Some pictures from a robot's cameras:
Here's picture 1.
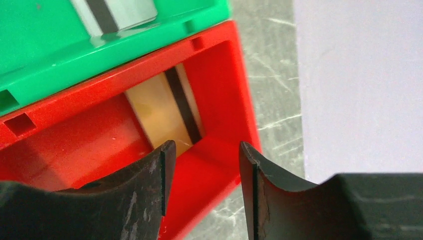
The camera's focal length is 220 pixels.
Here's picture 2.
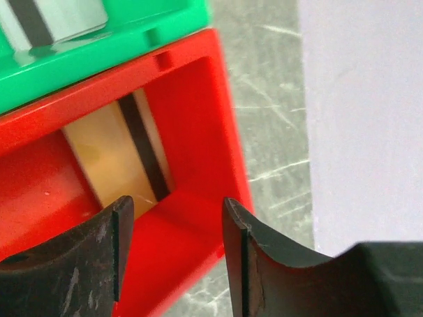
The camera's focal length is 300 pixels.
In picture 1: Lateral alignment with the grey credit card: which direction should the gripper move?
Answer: Left.
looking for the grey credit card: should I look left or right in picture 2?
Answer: Left.
